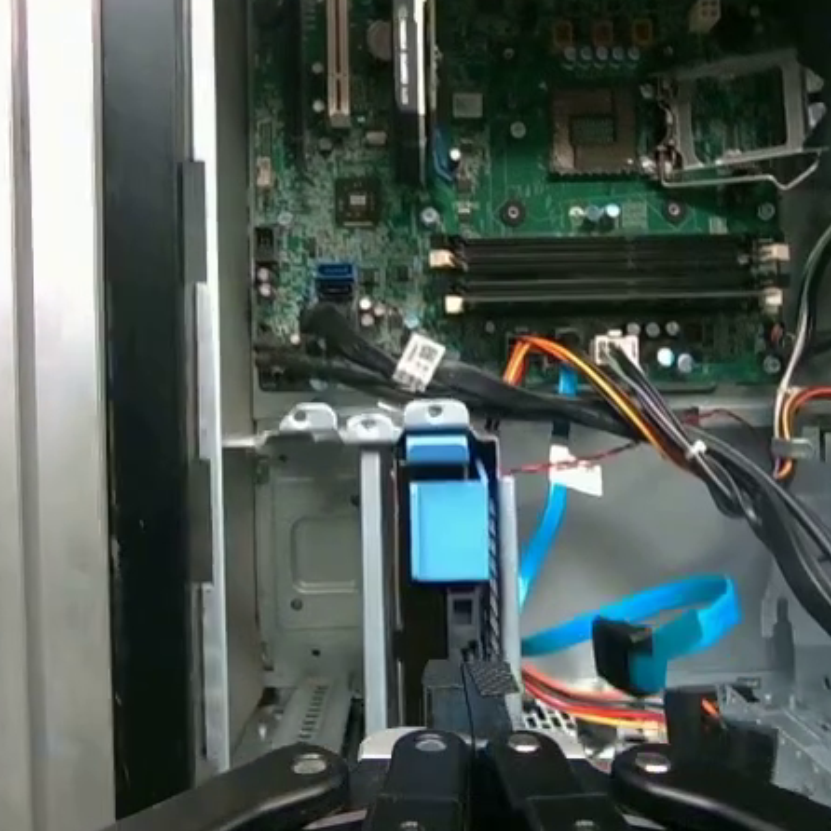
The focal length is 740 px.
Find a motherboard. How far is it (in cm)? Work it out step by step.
Position in the image: (509, 148)
Endpoints: (252, 172), (796, 172)
Size in the image = 796 - 252 = 544 px
Actual size ≈ 24.2 cm
Distance = focal length × actual size / size in the image = 740 × 24.2 / 544 = 32.9 cm
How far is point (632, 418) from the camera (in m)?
0.285
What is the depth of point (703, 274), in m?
0.333
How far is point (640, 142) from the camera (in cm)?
34.1
